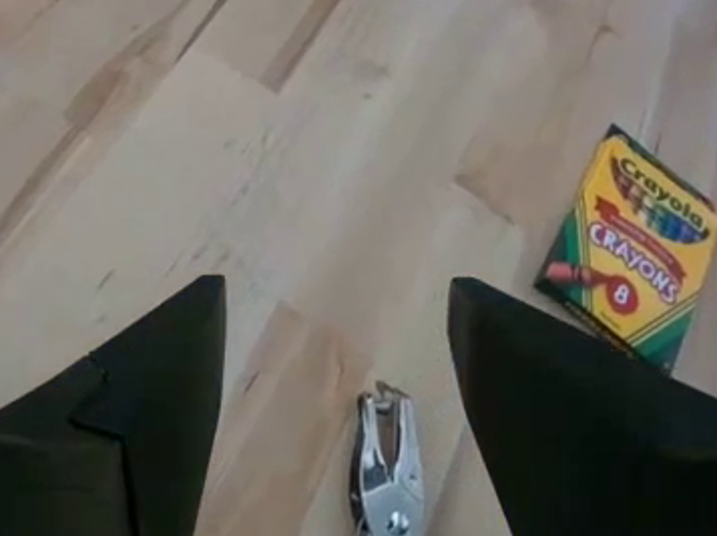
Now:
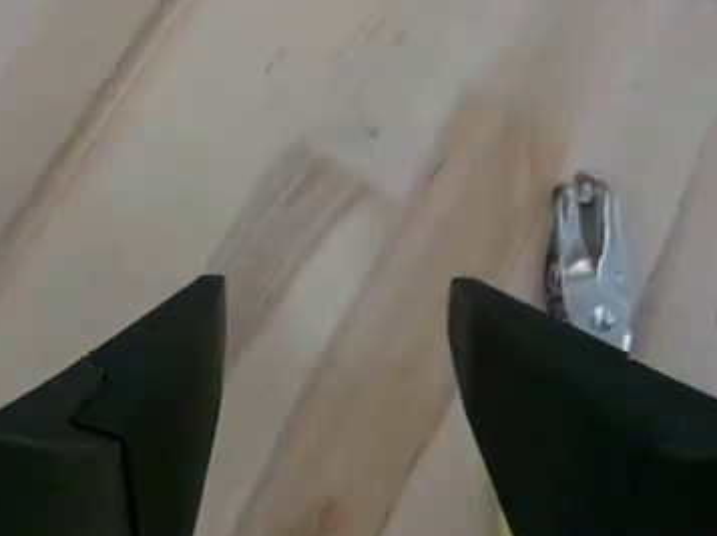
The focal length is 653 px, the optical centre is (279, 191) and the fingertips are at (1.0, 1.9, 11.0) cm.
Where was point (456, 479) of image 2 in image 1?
out of view
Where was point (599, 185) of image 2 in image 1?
[396, 392]
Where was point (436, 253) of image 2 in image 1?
[250, 463]
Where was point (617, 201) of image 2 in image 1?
[412, 407]
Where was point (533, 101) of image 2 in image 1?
[338, 320]
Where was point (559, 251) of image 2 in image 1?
[360, 458]
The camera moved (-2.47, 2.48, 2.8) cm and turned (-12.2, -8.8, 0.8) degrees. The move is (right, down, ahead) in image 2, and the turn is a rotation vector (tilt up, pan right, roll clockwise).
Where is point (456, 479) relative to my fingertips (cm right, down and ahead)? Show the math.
Match in image 1: out of view, so can't triangulate
Depth by eye ≈ 20.1 cm
Right of the camera = (x − centre x) × depth ÷ focal length = (456 − 279) × 20.1 ÷ 653 = 5.4 cm
Down from the camera = (y − centre y) × depth ÷ focal length = (479 − 191) × 20.1 ÷ 653 = 8.9 cm
From the fingertips = (right, down, depth) − fingertips = (5.4, 8.9, 20.1) − (1.0, 1.9, 11.0) = (4.4, 7.0, 9.1) cm
Between the fingers? no
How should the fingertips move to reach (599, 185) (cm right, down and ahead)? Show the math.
Match in image 1: (396, 392)
Lens distortion: small
With the camera's turn undone = (396, 392) rotated by (12.2, 8.8, -0.8) degrees = (498, 249)
Disparity in x = 498 − 599 = -101 px
Pixels from centre = 498 − 279 = 219 px
Depth = (focal length × move right − pixels from centre × move ahead) ÷ disparity = (653 × (-2.47) − 219 × 2.8) ÷ (-101) = (-1612.91 − 613.2) ÷ (-101) = -2226.11 ÷ (-101) = 22.0 cm
Right of the camera = (x − centre x) × depth ÷ focal length = (599 − 279) × 22.0 ÷ 653 = 10.8 cm
Down from the camera = (y − centre y) × depth ÷ focal length = (185 − 191) × 22.0 ÷ 653 = -0.2 cm
From the fingertips = (right, down, depth) − fingertips = (10.8, -0.2, 22.0) − (1.0, 1.9, 11.0) = (9.8, -2.1, 11.0) cm
Between the fingers? no
